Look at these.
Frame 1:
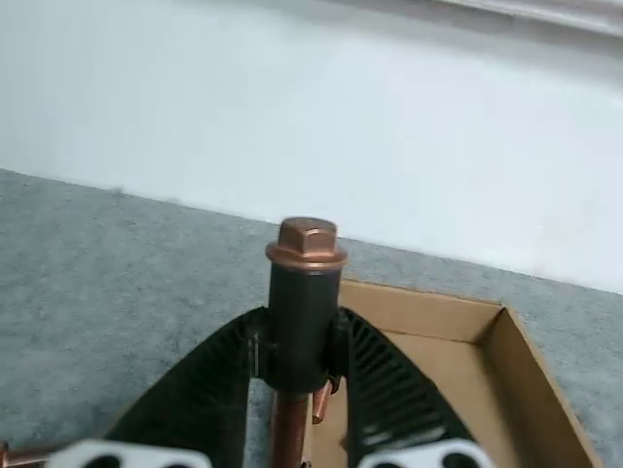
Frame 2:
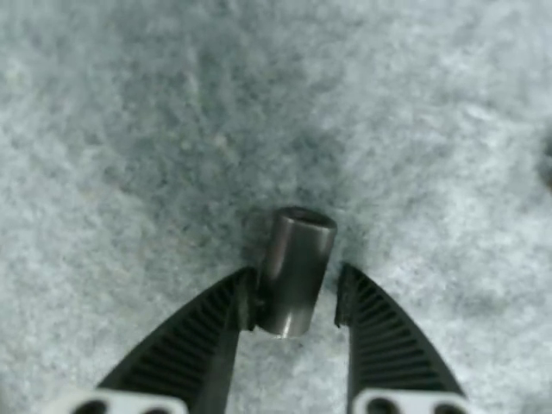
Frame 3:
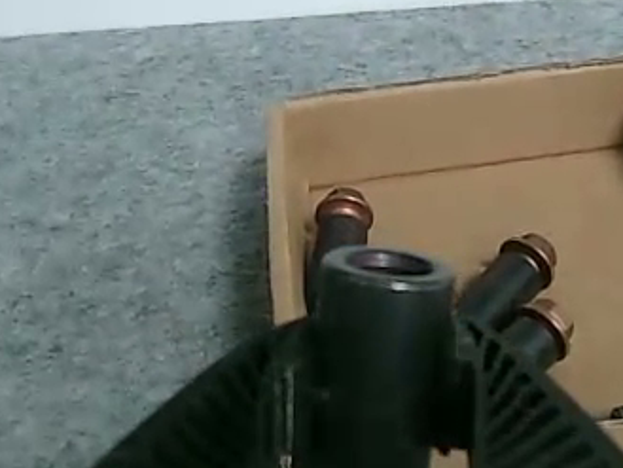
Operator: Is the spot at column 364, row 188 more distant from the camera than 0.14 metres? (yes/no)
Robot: Yes
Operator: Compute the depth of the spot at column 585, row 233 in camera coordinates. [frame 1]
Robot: Depth: 0.451 metres.
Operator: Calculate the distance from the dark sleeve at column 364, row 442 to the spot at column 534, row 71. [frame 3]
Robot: Roughly 0.224 metres.
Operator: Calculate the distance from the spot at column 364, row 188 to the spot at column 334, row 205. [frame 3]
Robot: I get 0.035 metres.
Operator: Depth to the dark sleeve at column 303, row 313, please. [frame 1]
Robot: 0.115 metres or so.
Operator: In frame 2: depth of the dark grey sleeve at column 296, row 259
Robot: Its depth is about 0.103 metres.
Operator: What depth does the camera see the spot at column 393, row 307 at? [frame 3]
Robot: The camera is 0.114 metres from the spot at column 393, row 307.
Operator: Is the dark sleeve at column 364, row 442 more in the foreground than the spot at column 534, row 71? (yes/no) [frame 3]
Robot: Yes
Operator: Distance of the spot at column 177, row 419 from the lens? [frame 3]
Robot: Approximately 0.105 metres.
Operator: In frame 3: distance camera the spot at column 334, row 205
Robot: The depth is 0.296 metres.
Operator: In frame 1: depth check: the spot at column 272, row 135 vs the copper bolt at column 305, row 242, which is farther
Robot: the spot at column 272, row 135
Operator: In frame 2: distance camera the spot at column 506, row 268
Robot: I'd estimate 0.114 metres.
